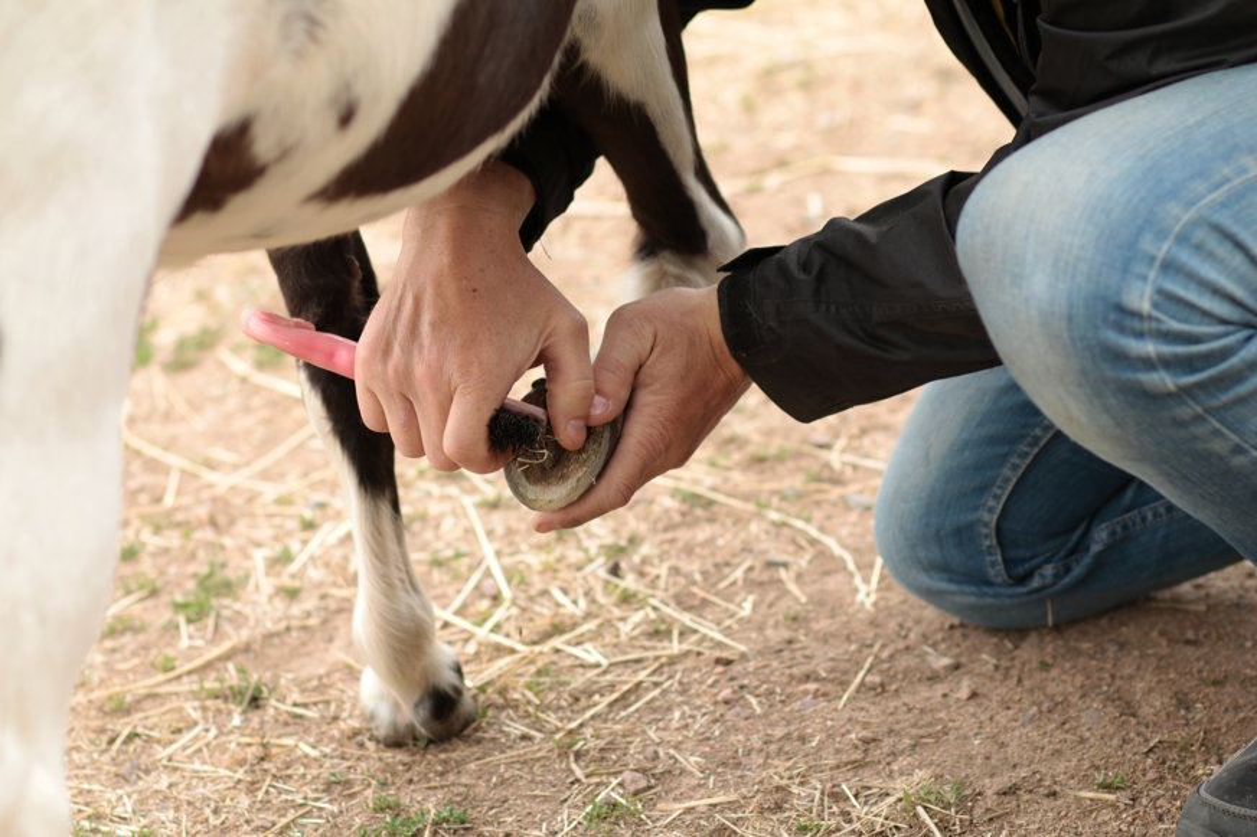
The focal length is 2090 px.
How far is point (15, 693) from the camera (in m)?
0.677
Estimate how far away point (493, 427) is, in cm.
93.1
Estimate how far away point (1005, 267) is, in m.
0.833
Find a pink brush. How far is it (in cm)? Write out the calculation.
Location: (327, 349)
Endpoints: (241, 320), (544, 418)
Size in pixels = √((544 − 241)² + (418 − 320)²) = 318 px
Real size ≈ 14.5 cm
Distance from the camera = focal length × real size / size in pixels = 2090 × 14.5 / 318 = 95.3 cm
